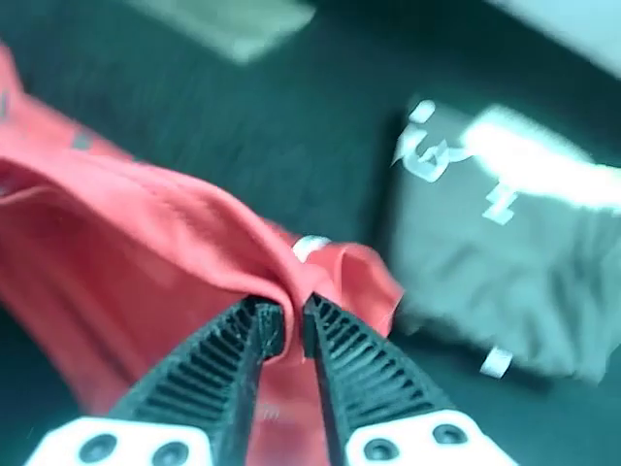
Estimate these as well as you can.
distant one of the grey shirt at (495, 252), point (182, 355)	The grey shirt at (495, 252).
